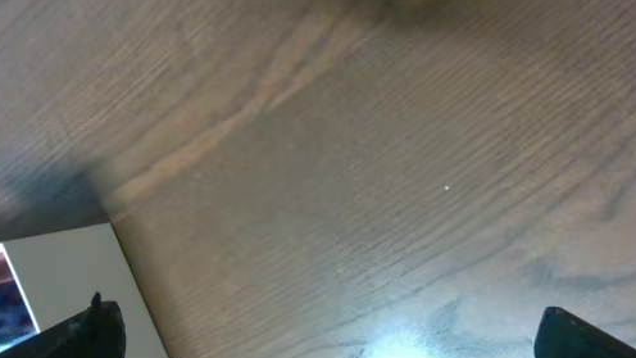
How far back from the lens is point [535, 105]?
25.4cm
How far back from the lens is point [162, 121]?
33.7cm
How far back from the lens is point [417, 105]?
27.5cm
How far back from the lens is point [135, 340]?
32.2cm
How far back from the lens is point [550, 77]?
25.0cm
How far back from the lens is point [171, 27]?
33.1cm
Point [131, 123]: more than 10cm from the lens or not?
yes
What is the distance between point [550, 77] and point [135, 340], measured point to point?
34.7cm
